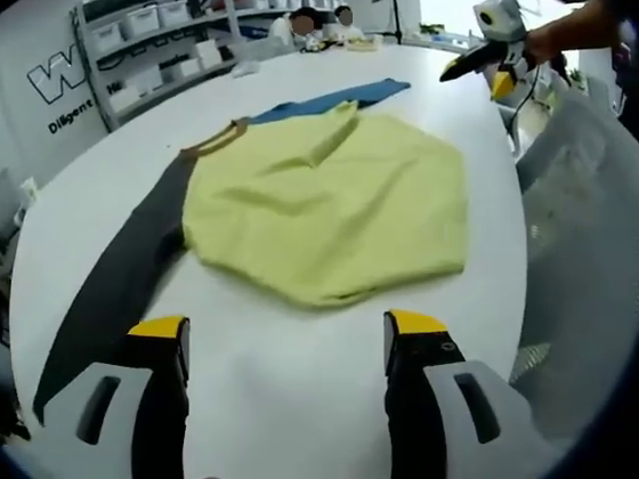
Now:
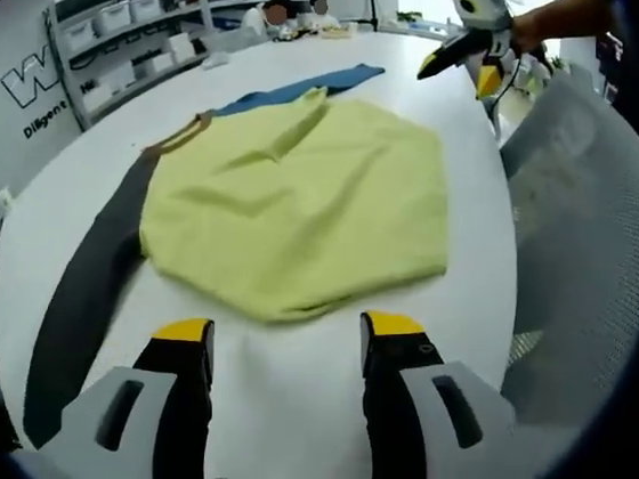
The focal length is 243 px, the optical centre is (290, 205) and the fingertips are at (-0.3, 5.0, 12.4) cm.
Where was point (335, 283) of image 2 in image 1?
[368, 276]
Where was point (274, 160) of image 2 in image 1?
[311, 166]
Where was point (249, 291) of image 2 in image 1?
[291, 281]
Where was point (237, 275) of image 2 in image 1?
[280, 267]
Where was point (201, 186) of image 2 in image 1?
[244, 187]
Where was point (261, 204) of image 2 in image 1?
[302, 206]
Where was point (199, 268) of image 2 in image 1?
[243, 260]
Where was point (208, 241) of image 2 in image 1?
[251, 236]
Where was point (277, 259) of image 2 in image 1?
[317, 254]
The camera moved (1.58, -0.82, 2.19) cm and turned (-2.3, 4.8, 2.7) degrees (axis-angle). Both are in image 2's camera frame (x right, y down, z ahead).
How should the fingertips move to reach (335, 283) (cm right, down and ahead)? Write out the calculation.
In image 1: (368, 276)
Lens distortion: small
With the camera's turn undone = (368, 276) rotated by (2.3, -4.8, -2.7) degrees = (348, 261)
Disparity in y = 261 - 283 = -22 px
Pixels from centre = 261 - 205 = 56 px
Depth = (focal length * move down - pixels from centre * move ahead) / disparity = (243 * (-0.82) - 56 * 2.19) / (-22) = (-199.26 - 122.64) / (-22) = -321.9 / (-22) = 14.6 cm
Right of the camera: about 2.9 cm
Down from the camera: about 4.9 cm
Offset = (right, down, depth) - fingertips = (2.9, 4.9, 14.6) - (-0.3, 5.0, 12.4) = (3.2, -0.1, 2.2) cm
Between the fingers? no
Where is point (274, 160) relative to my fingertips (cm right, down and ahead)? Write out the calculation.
In image 1: (311, 166)
Lens distortion: small
With the camera's turn undone = (311, 166) rotated by (2.3, -4.8, -2.7) degrees = (289, 156)
Disparity in x = 289 - 274 = 15 px
Pixels from centre = 289 - 290 = -1 px
Depth = (focal length * move right - pixels from centre * move ahead) / disparity = (243 * 1.58 - (-1) * 2.19) / 15 = (383.94 - (-2.19)) / 15 = 386.13 / 15 = 25.7 cm
Right of the camera = (x - centre x) * depth / focal length = (274 - 290) * 25.7 / 243 = -1.7 cm
Down from the camera = (y - centre y) * depth / focal length = (160 - 205) * 25.7 / 243 = -4.8 cm
Offset = (right, down, depth) - fingertips = (-1.7, -4.8, 25.7) - (-0.3, 5.0, 12.4) = (-1.4, -9.8, 13.3) cm
Between the fingers? no
